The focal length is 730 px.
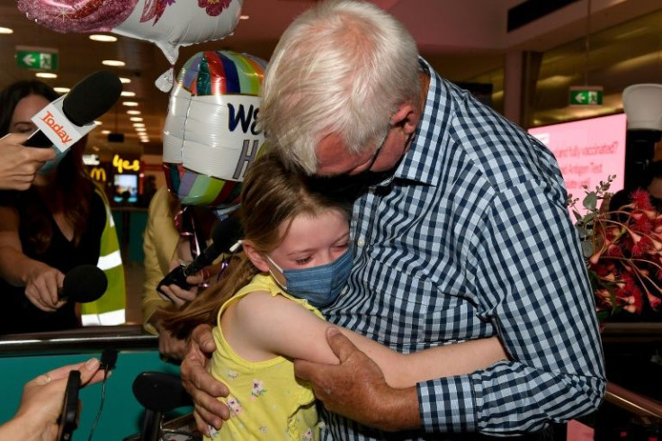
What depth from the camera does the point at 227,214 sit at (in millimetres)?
2004

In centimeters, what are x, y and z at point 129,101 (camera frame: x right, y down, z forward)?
(-466, -275, 1691)

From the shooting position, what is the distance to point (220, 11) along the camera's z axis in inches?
79.4

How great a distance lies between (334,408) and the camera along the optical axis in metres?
1.33

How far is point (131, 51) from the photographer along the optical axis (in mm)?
10141

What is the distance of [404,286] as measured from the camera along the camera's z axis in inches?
54.1

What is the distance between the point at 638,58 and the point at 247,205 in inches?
300

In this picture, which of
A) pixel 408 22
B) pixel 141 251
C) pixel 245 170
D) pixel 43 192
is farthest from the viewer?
pixel 141 251

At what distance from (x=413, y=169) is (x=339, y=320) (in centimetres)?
40

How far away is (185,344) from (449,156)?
36.7 inches

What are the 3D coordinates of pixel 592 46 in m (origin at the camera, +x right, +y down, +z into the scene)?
(3.17, -2.11, 8.89)

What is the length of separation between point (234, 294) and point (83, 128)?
50 centimetres

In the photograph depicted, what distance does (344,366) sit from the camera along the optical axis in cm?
130

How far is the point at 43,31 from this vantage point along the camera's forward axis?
931 cm

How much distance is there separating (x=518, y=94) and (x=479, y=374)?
9410 mm

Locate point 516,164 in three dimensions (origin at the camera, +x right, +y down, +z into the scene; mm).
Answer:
(316, -96, 1248)

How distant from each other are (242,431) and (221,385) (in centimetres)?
11

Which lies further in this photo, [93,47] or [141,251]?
[141,251]

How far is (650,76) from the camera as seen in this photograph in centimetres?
791

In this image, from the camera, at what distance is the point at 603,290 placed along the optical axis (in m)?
1.92

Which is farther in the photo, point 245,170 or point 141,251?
point 141,251

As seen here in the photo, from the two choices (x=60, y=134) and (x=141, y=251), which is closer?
(x=60, y=134)

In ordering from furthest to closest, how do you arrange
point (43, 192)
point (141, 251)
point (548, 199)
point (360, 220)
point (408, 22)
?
point (141, 251) → point (408, 22) → point (43, 192) → point (360, 220) → point (548, 199)
